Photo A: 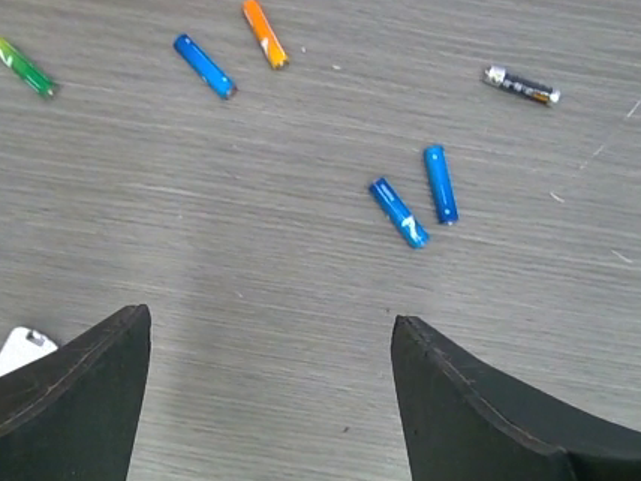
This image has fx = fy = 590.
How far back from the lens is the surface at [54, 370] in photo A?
9.7 centimeters
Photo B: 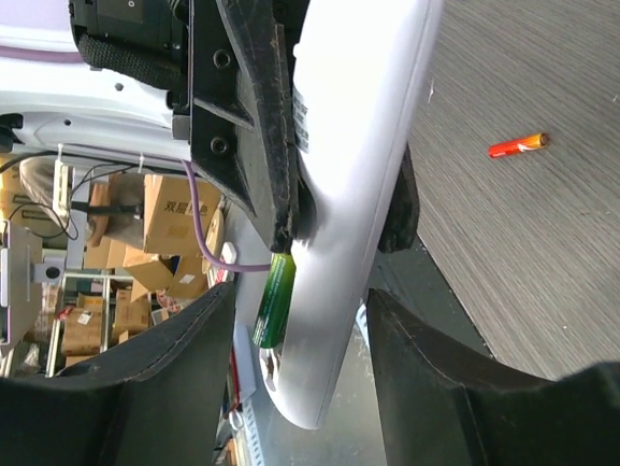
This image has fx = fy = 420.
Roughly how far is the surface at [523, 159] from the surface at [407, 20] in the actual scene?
26.5 centimeters
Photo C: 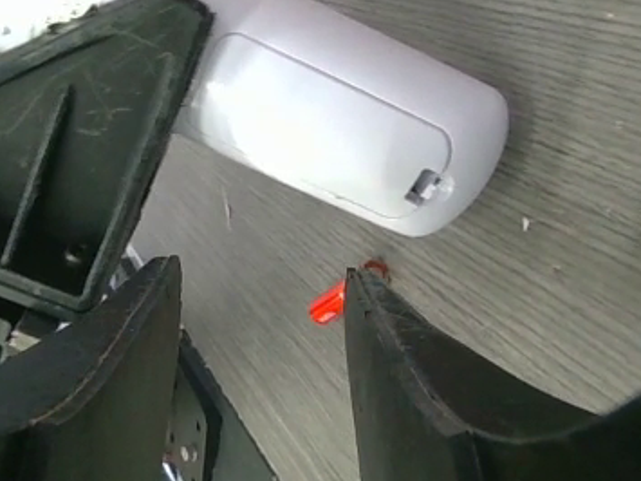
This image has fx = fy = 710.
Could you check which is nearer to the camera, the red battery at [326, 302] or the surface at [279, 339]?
the red battery at [326, 302]
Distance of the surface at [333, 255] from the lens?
26.5 centimeters
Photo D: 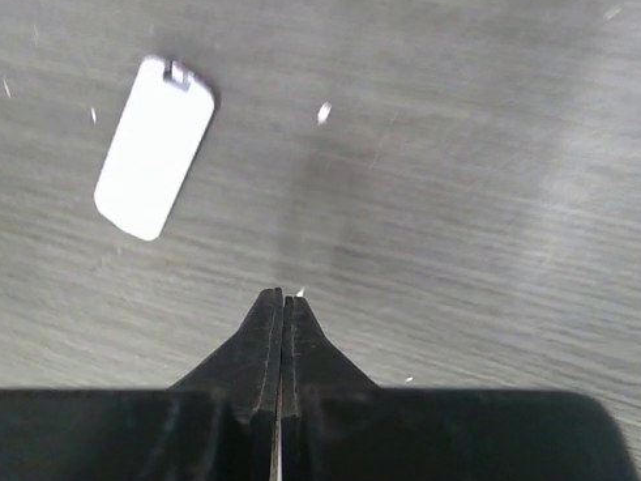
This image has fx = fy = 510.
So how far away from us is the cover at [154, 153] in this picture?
17.1 centimeters
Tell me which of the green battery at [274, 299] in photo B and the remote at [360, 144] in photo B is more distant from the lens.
the green battery
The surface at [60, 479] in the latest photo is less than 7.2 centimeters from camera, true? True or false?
true
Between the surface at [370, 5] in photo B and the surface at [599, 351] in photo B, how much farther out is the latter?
16.7 centimeters
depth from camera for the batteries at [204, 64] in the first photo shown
31.9 centimeters
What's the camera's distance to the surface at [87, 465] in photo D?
3.0 centimeters
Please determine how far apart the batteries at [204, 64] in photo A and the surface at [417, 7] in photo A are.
13.0 centimeters
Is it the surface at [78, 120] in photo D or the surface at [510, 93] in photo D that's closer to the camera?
the surface at [510, 93] in photo D
